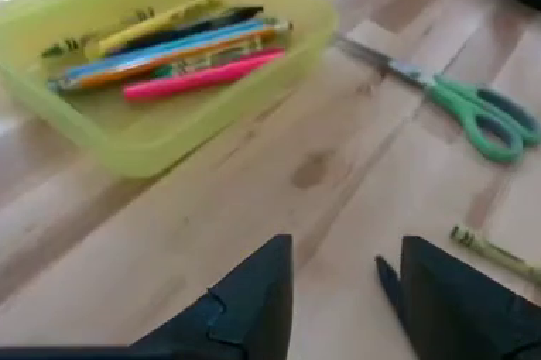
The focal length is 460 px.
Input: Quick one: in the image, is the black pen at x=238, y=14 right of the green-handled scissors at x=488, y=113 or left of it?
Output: left
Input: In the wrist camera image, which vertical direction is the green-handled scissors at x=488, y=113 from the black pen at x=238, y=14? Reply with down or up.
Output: down
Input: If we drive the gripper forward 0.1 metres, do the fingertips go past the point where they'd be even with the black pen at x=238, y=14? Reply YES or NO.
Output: NO
